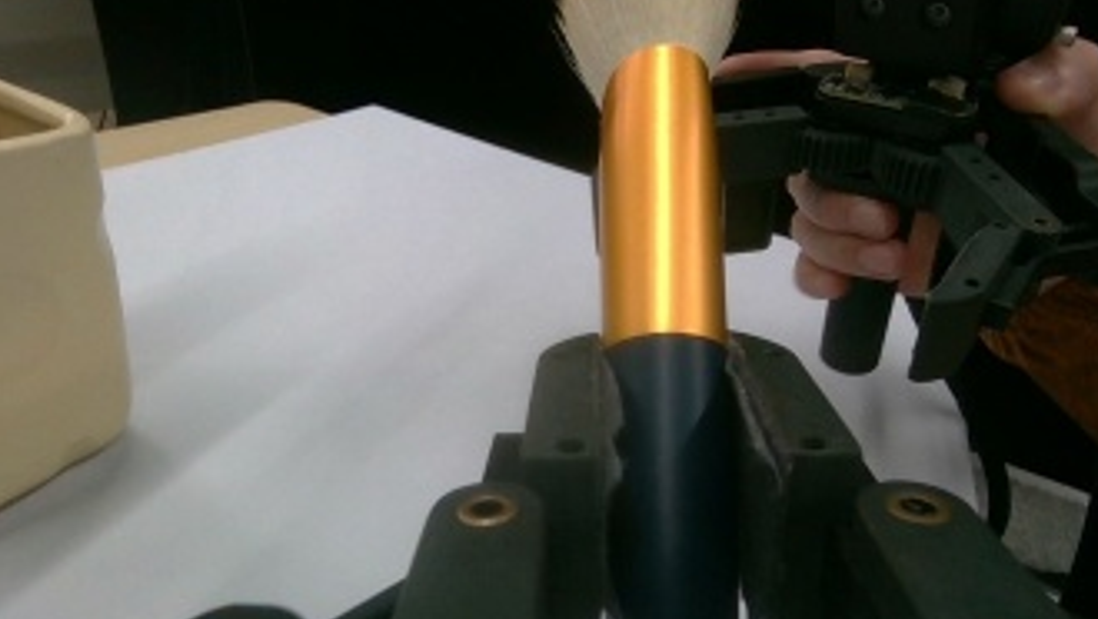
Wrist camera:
If a portrait-mode effect kept the foreground crisp and blurred the background, which of the cream square cup or the gold ferrule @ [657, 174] would end up sharper? Return JSON. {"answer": "the gold ferrule"}
In image terms, which way, right or left, should the gripper shift to go from the gold ferrule over to the cream square cup? Return JSON. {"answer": "left"}
Which half of the photo, right or left, would you crop off to get rid of the cream square cup? Return JSON. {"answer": "left"}
Starting at the camera, which would the arm touch after the longer straight move, the cream square cup or the gold ferrule? Return JSON. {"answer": "the cream square cup"}
